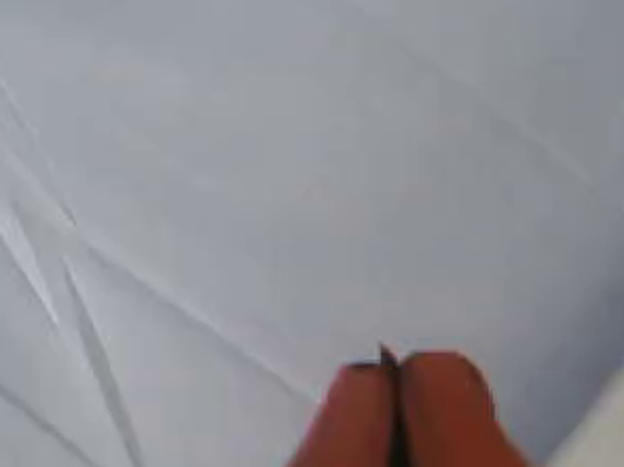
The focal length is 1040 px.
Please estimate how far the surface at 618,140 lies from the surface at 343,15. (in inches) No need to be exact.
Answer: 8in
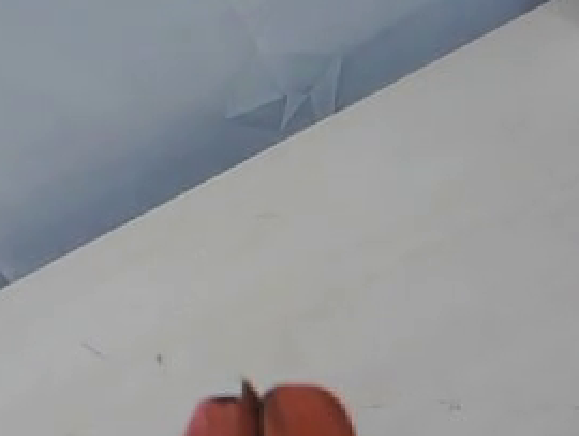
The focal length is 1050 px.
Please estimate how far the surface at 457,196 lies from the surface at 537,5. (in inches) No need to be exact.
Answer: 10in
